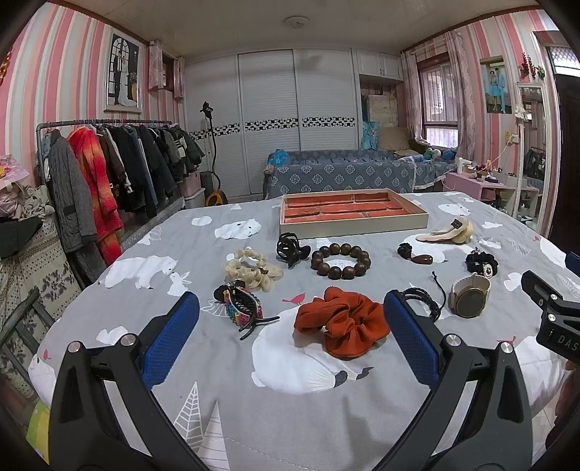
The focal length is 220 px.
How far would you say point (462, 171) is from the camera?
1.673m

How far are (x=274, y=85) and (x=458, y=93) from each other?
277.2cm

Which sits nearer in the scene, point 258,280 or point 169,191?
point 258,280

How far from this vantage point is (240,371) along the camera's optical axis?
18.3 centimetres

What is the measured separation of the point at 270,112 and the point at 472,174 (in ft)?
10.017

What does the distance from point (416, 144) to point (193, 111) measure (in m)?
3.808

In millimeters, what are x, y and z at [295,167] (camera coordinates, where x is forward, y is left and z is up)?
(1719, -42, 496)

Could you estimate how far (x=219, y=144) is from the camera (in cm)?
346.9

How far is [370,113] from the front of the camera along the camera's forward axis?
3.441m

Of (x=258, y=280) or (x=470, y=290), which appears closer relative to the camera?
(x=470, y=290)

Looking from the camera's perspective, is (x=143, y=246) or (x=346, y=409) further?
(x=143, y=246)

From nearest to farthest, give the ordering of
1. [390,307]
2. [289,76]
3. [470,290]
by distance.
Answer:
[390,307] → [470,290] → [289,76]

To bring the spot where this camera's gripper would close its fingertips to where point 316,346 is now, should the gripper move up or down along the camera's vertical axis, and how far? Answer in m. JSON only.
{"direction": "down", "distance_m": 0.084}

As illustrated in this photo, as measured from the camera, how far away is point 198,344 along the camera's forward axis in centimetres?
21.4

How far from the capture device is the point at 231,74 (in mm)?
2989

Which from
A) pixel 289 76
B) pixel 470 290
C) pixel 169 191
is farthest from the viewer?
pixel 289 76

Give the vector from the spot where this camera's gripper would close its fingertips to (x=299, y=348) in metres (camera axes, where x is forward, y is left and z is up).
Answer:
(0.078, -0.010, -0.086)

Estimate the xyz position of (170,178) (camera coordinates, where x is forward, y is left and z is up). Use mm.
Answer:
(1763, 1064, 469)

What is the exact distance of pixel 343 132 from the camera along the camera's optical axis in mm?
3484

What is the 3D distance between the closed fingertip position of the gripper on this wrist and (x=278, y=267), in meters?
0.230

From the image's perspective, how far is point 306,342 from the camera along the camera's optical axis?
0.704ft

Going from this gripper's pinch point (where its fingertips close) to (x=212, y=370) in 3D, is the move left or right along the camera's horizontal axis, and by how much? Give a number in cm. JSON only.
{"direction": "left", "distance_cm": 7.7}

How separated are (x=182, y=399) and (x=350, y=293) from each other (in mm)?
212

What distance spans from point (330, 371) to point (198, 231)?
1.489 ft

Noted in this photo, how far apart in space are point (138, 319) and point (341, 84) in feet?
13.278

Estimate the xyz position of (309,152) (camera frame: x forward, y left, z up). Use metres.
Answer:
(3.430, -0.306, 1.251)

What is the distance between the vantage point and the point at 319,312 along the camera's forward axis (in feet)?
0.642
